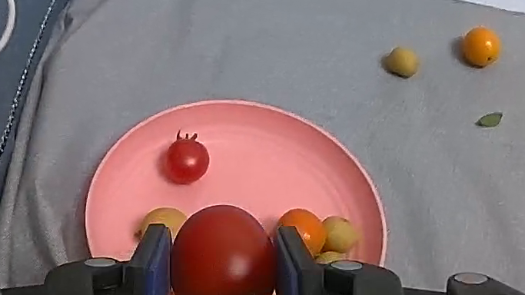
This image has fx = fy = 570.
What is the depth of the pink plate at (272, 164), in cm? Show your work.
Real size ≈ 19.4 cm
Opposite edges: (92, 178), (372, 183)
Size in pixels = √((372 − 92)² + (183 − 178)²) = 280 px
Depth = focal length × real size / size in pixels = 570 × 19.4 / 280 = 39.5 cm
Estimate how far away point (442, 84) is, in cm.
51.6
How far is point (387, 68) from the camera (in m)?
0.522
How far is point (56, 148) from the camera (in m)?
0.379
